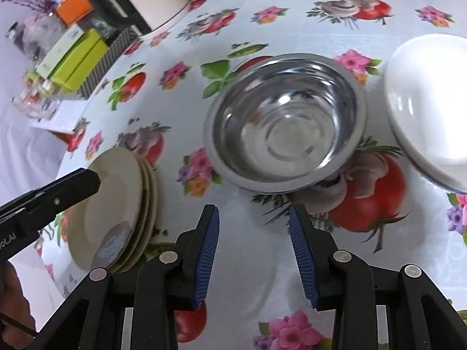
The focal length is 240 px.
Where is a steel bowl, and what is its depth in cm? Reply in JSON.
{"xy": [284, 125], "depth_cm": 21.7}
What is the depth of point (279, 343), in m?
0.13
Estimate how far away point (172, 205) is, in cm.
22.2
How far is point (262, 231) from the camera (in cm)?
17.8
